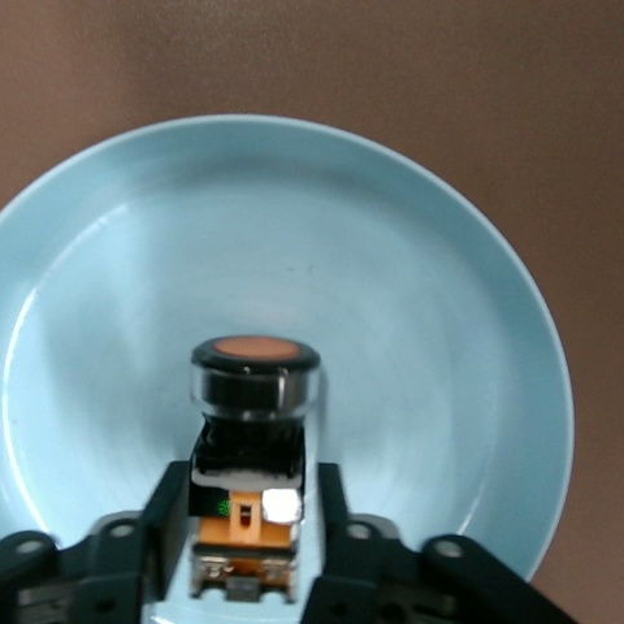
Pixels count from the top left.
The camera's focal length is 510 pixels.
- end effector tip to the light blue plate located at (73, 325) distance (cm): 8.1
- the orange switch located at (251, 430) up/down offset (gripper frame) (cm; use signs: + is up): +3.7
